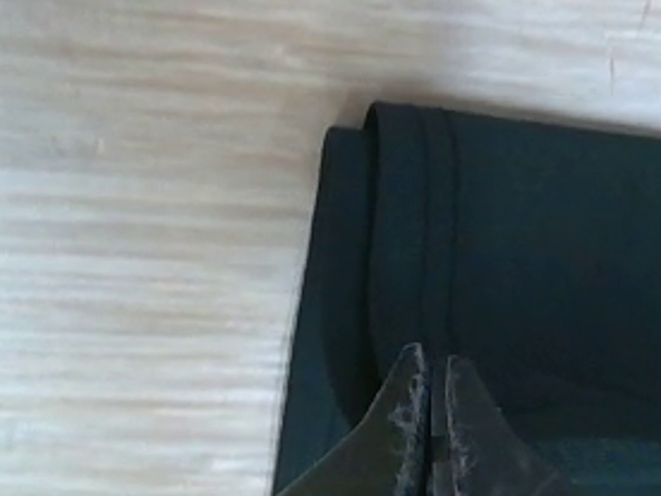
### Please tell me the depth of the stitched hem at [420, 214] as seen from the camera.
~19.7 cm

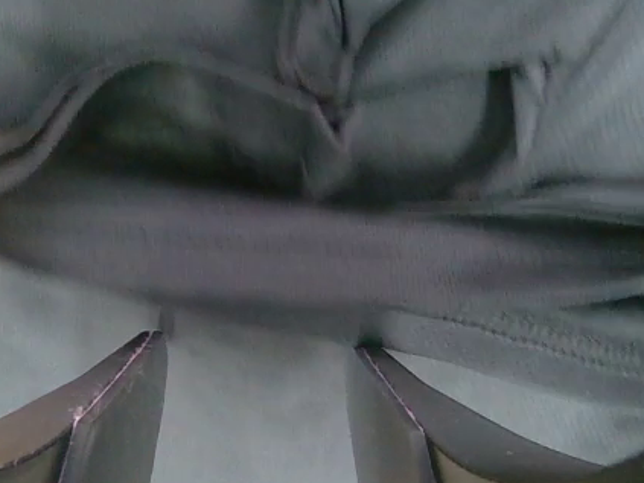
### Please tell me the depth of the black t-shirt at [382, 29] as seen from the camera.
~11.5 cm

